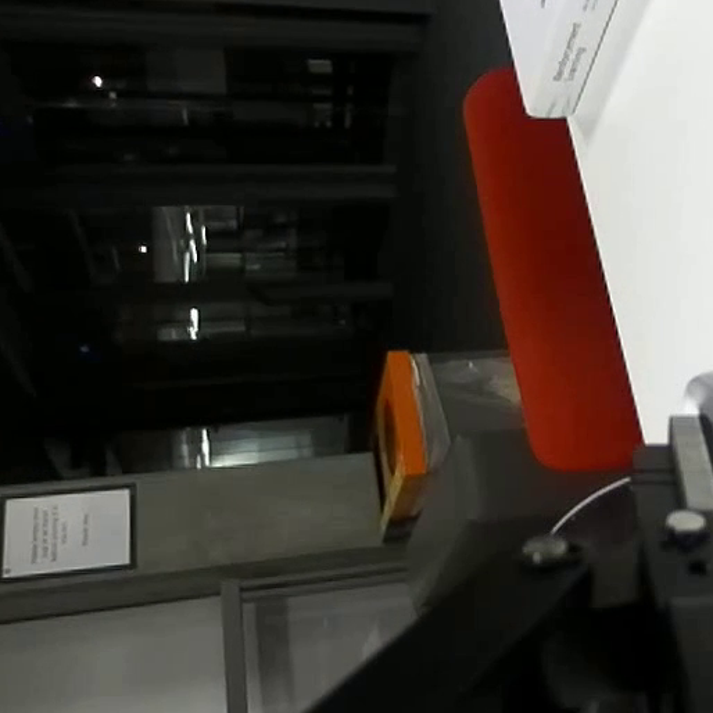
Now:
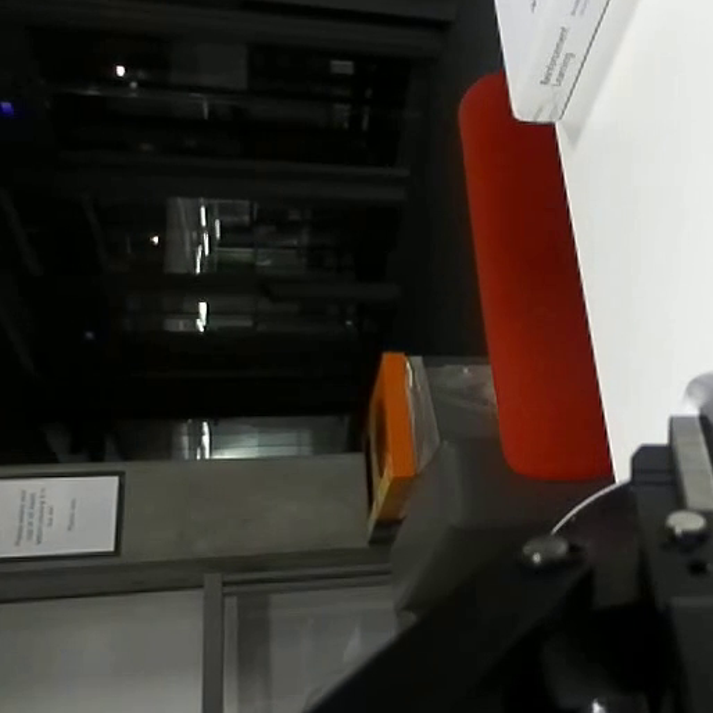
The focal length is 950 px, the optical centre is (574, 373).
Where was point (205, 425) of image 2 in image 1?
[204, 432]
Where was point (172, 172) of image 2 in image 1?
[158, 181]
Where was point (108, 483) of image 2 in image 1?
[119, 496]
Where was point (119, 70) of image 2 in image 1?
[97, 81]
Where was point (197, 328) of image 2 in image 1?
[190, 335]
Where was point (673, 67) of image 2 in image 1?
[693, 58]
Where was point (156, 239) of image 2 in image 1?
[143, 248]
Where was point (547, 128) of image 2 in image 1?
[559, 123]
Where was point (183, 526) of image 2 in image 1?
[197, 535]
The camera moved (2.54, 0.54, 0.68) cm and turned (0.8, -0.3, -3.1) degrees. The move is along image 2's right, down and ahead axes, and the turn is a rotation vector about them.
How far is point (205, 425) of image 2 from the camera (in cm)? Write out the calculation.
In image 1: (204, 432)
Lens distortion: small
Without the rotation = (204, 432) rotated by (-0.8, 0.3, 3.1) degrees = (206, 425)
Shift in x = 206 - 205 = 1 px, too small to triangulate
Estimated depth ≈ 611.7 cm
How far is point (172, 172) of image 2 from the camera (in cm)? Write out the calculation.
In image 1: (158, 181)
Lens distortion: small
Without the rotation = (158, 181) rotated by (-0.8, 0.3, 3.1) degrees = (176, 173)
Shift in x = 176 - 172 = 4 px, too small to triangulate
Estimated depth ≈ 524.5 cm
